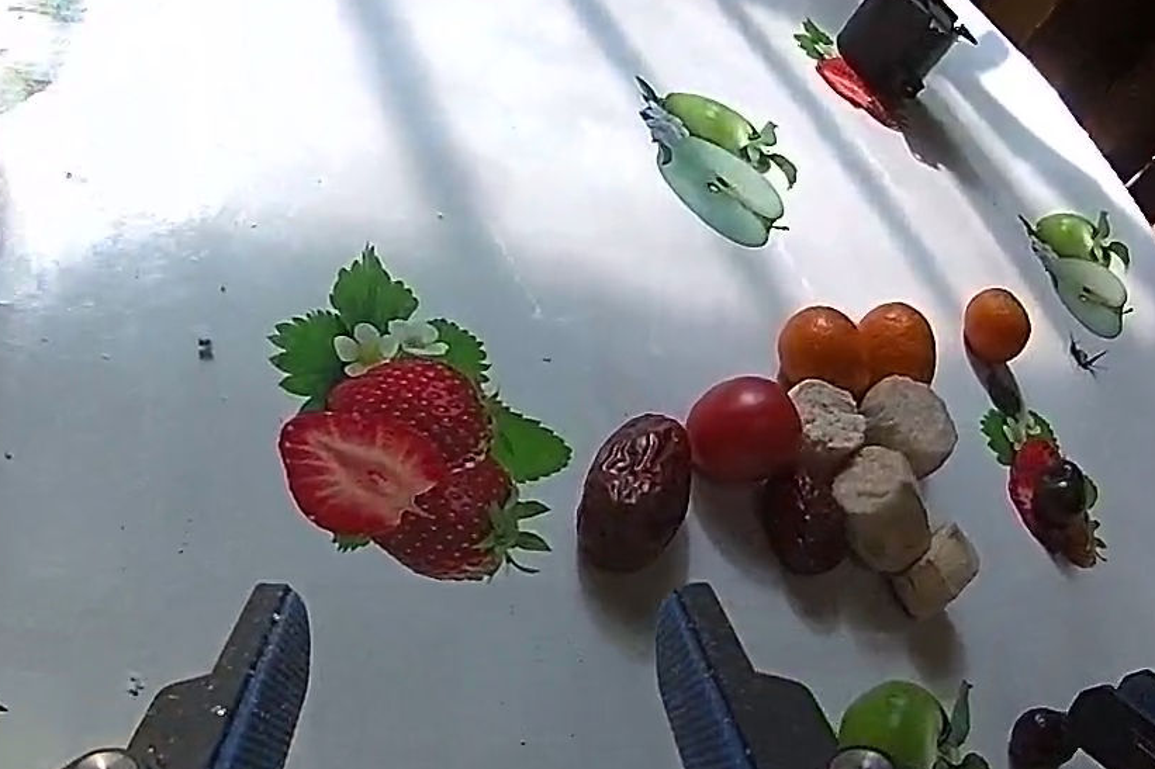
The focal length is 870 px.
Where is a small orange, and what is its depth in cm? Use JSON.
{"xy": [998, 326], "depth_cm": 31.3}
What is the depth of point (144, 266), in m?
0.214
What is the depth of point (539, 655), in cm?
19.4
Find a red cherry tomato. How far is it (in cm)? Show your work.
Position in the image: (740, 422)
Opposite edges: (734, 379), (755, 479)
Apparent size = √((755 − 734)² + (479 − 379)²) = 102 px
True size ≈ 2.8 cm
Depth = focal length × true size ÷ apparent size = 870 × 2.8 ÷ 102 = 23.9 cm
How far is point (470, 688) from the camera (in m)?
0.184
